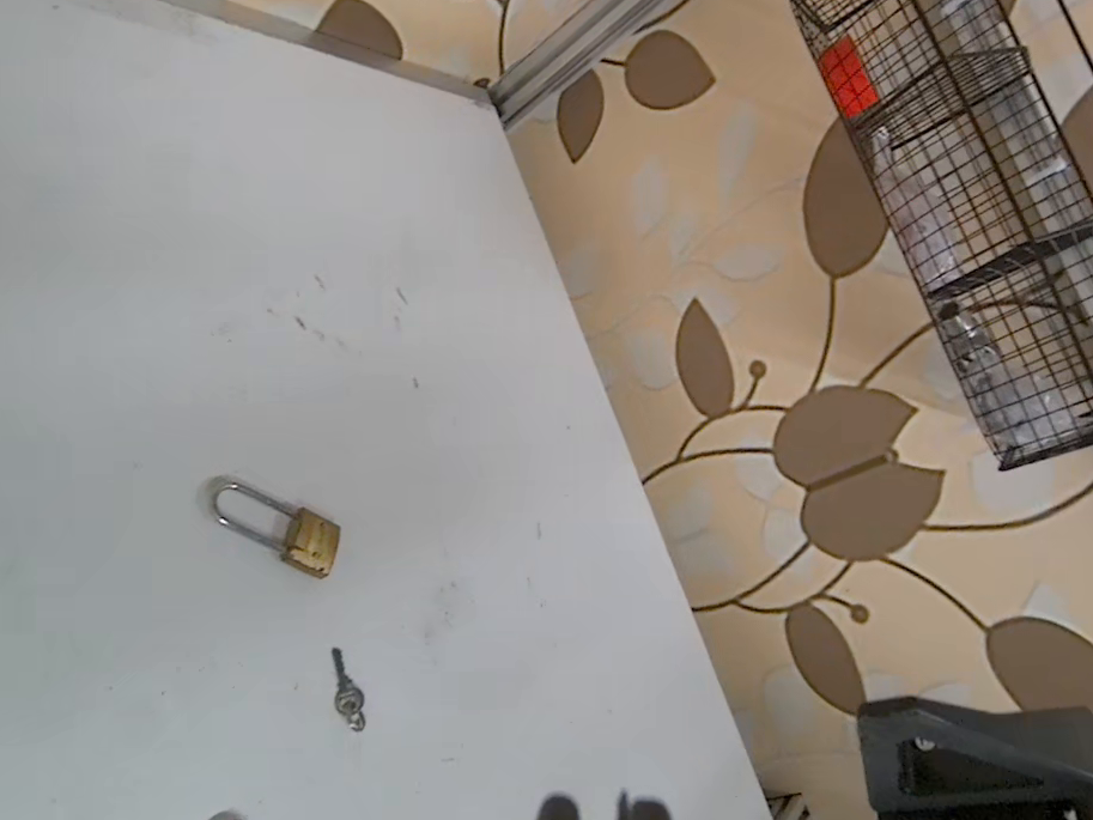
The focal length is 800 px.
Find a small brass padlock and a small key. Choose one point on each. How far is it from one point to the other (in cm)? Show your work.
Small brass padlock: pixel (304, 546), depth ≈ 43.8 cm
Small key: pixel (344, 696), depth ≈ 43.2 cm
Difference in the image plane ≈ 7.8 cm
Depth difference = 43.8 − 43.2 = 0.6 cm
Straight-line distance = √(difference in the image plane² + depth difference²) = √(7.8² + 0.6²) = 7.8 cm
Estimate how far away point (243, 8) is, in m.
0.592
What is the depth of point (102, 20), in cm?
47.5
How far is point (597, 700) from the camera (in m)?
0.596
